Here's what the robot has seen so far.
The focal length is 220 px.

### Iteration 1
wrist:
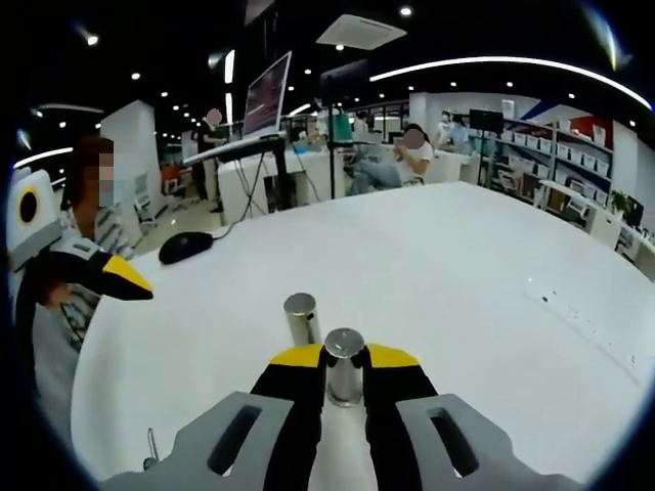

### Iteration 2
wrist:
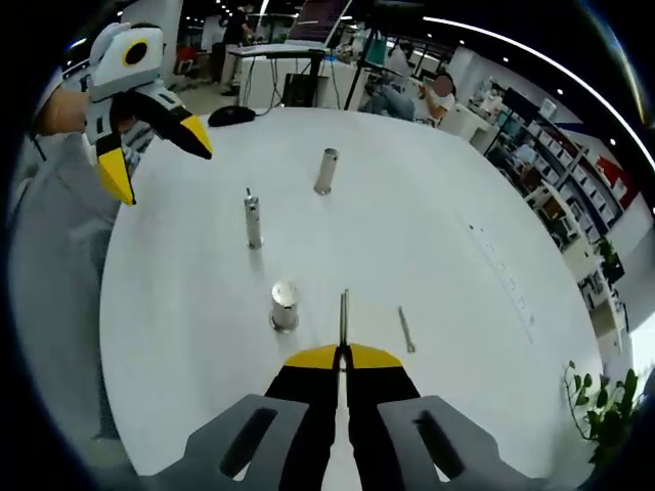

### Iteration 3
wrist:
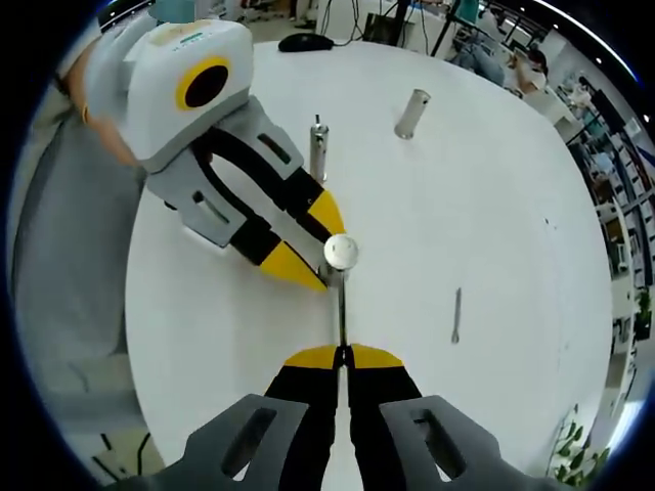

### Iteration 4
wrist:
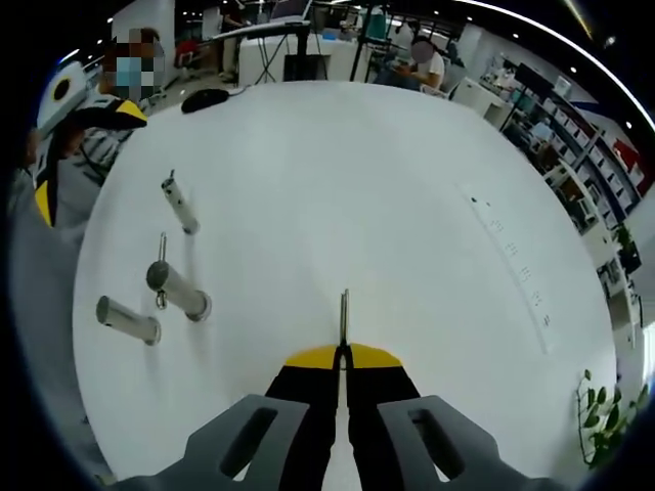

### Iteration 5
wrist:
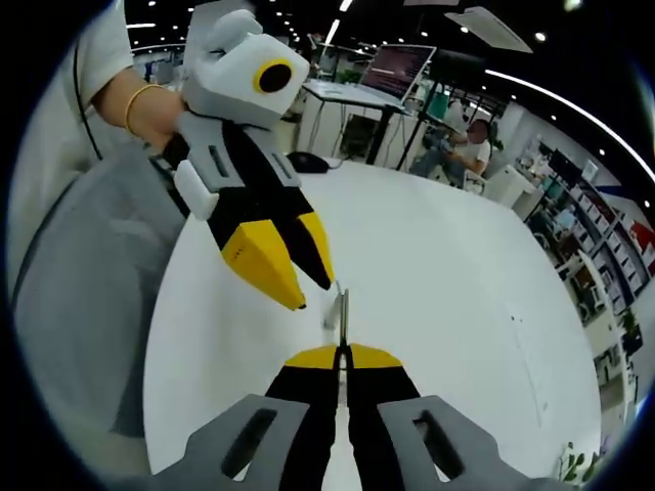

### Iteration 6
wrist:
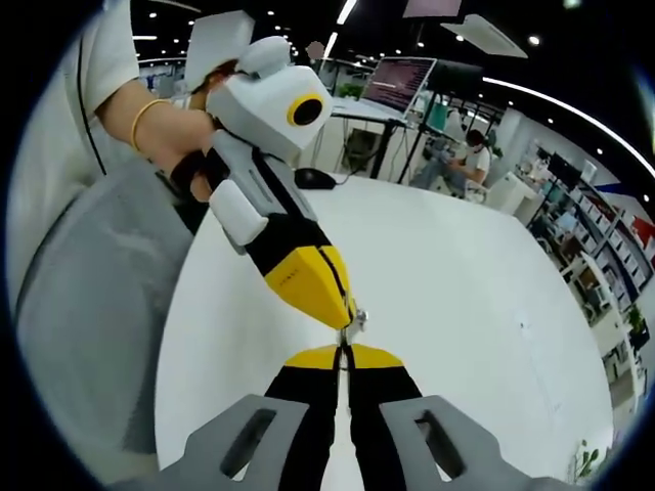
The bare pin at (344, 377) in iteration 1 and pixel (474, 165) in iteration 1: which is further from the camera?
Pixel (474, 165) in iteration 1.
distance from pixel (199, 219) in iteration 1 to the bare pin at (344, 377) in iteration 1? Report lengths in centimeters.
341.1 cm.
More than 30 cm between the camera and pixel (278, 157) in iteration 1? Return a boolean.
True
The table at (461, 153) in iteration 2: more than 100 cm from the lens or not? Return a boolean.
False
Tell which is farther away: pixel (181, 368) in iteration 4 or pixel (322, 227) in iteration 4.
Pixel (322, 227) in iteration 4.
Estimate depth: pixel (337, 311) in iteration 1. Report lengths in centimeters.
20.3 cm.
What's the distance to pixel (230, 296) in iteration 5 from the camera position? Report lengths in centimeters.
22.7 cm.
